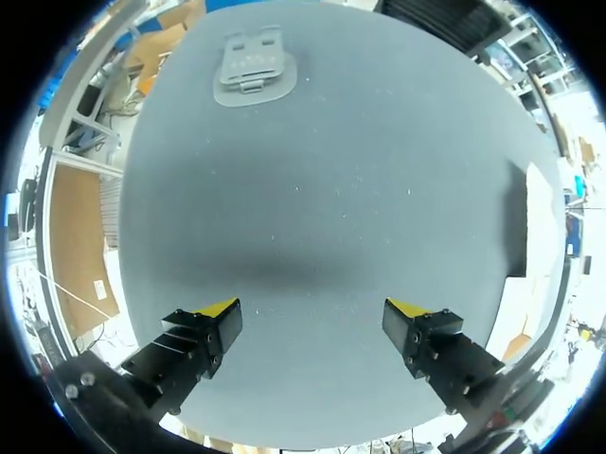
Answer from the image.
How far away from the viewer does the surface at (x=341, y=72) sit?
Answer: Close to 6.1 inches.
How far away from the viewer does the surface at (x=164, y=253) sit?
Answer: Close to 5.7 inches.
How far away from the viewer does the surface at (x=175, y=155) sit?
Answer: Close to 5.6 inches.
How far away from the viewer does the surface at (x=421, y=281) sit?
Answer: Close to 6.7 inches.
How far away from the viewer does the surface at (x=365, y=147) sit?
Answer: Close to 6.3 inches.
